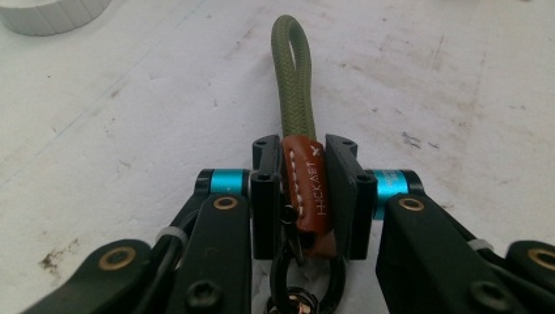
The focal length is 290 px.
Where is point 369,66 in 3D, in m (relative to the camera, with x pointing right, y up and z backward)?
(0.047, 0.047, -0.145)

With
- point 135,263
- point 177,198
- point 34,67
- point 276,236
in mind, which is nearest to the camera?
point 135,263

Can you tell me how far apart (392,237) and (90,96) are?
0.461 feet

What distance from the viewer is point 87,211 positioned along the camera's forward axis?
0.106m

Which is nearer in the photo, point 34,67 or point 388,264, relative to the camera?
point 388,264

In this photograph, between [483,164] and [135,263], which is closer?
[135,263]

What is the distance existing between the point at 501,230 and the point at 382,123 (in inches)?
2.38

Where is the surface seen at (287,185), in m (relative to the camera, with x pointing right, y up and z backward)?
(0.003, -0.009, -0.089)

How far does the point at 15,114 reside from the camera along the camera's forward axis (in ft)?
0.417

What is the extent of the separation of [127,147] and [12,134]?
5.2cm

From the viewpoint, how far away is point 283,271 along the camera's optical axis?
3.15 inches

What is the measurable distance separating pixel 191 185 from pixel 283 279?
0.174 ft

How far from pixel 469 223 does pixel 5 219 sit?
172 millimetres

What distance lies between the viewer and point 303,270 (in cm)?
8.5

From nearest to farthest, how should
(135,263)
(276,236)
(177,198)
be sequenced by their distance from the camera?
1. (135,263)
2. (276,236)
3. (177,198)

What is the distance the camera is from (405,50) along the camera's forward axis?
15.2 cm

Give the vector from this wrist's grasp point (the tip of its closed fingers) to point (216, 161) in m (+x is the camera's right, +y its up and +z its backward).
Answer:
(-0.035, 0.006, -0.003)

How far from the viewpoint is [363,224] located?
74mm

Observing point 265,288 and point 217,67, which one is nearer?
point 265,288

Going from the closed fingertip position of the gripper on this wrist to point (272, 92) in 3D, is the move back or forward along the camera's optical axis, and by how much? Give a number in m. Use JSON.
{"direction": "forward", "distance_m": 0.022}

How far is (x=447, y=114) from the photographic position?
13.2 centimetres

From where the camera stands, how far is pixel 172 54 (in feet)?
0.482

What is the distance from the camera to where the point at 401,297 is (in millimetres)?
64

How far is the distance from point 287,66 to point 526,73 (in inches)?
5.08

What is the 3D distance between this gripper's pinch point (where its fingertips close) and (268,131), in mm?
25

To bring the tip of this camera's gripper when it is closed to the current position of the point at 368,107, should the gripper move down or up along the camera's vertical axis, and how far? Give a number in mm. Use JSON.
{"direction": "up", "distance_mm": 30}

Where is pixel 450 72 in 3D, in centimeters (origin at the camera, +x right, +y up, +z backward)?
(8.9, 4.3, -14.5)
